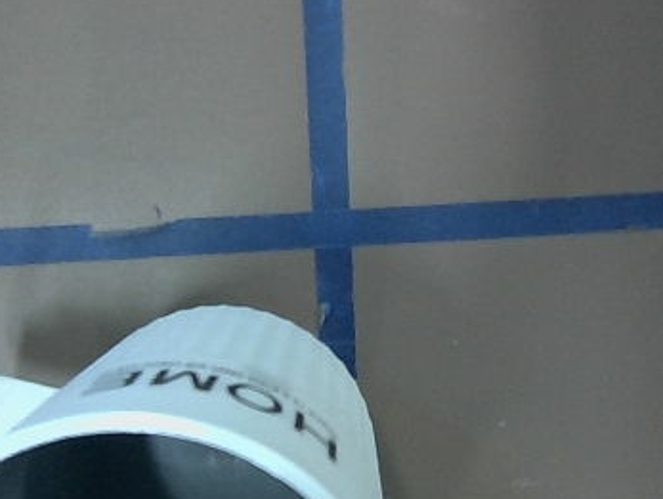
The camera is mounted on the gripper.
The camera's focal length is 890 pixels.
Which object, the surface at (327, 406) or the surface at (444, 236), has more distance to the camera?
the surface at (444, 236)
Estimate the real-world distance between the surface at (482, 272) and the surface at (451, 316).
approximately 1.4 cm
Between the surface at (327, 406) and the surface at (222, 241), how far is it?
approximately 6.8 cm
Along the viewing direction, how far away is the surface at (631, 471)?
approximately 24.2 cm
